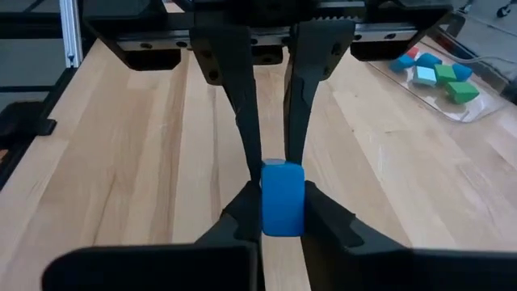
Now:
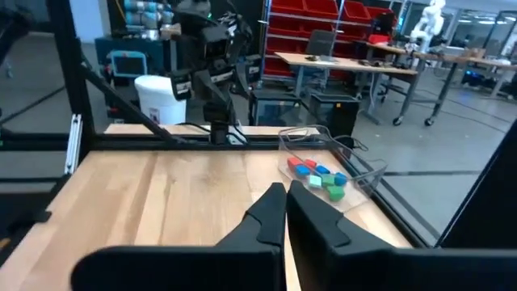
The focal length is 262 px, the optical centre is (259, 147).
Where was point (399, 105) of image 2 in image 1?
out of view
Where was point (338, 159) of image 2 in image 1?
[444, 44]
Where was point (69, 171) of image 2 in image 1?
[72, 64]
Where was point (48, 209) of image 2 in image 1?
[50, 117]
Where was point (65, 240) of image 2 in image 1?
[79, 161]
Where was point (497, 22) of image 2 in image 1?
out of view
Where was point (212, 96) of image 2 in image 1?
out of view
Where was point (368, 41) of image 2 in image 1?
out of view
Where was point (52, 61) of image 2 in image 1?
out of view
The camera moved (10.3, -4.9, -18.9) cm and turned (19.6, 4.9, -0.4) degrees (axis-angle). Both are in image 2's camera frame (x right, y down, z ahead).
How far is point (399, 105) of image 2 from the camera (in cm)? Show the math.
In image 1: out of view, so can't triangulate
Depth ≈ 448.3 cm
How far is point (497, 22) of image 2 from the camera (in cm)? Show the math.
In image 1: out of view, so can't triangulate
Depth ≈ 451.7 cm
